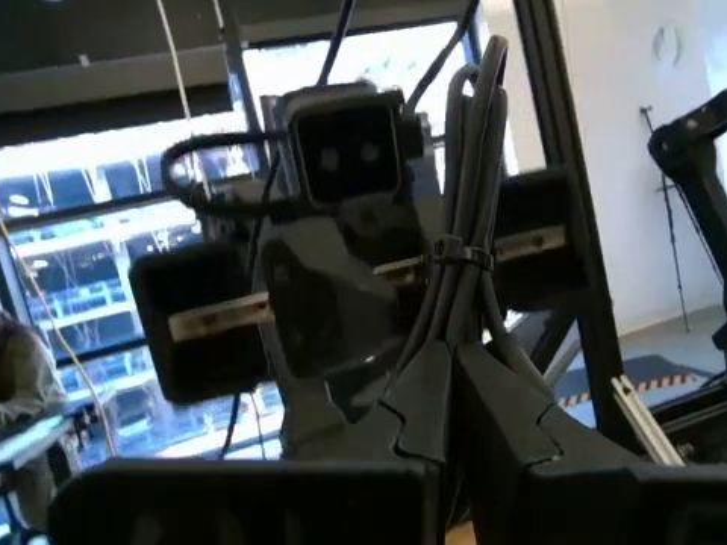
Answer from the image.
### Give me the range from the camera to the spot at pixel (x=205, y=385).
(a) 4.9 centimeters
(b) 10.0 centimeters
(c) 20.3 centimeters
c

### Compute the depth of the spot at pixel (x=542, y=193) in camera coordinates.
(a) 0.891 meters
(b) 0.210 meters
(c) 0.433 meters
b

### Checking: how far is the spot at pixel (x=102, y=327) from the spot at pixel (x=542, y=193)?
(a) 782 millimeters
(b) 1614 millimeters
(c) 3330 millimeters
c

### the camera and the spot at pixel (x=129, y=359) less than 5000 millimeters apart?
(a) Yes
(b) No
a

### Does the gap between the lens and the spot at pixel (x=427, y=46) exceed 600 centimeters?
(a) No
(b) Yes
a

